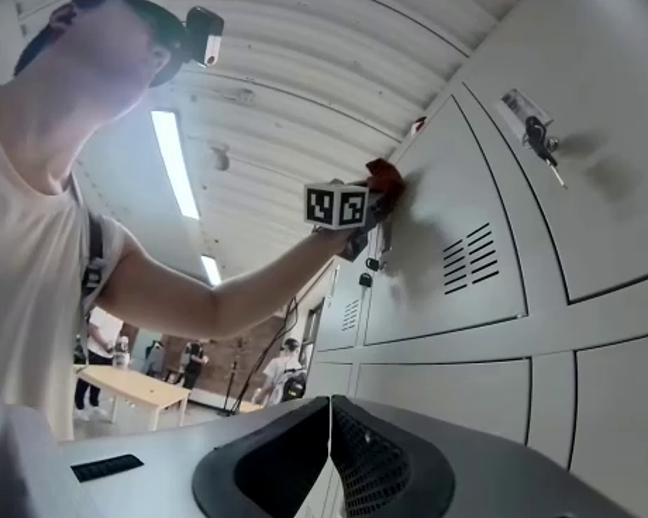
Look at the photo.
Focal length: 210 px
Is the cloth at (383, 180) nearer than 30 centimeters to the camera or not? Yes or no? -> No.
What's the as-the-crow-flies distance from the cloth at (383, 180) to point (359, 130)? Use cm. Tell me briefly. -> The estimated distance from point (359, 130) to the cloth at (383, 180) is 129.9 centimeters.
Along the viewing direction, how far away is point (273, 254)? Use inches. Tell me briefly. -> The distance from the camera to point (273, 254) is 124.1 inches.
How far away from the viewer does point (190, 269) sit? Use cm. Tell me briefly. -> Point (190, 269) sits 434.8 centimeters from the camera.
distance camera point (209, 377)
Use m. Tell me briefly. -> The distance between the lens and point (209, 377) is 3.877 meters.
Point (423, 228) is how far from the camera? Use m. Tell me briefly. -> From the lens, point (423, 228) is about 0.289 meters away.
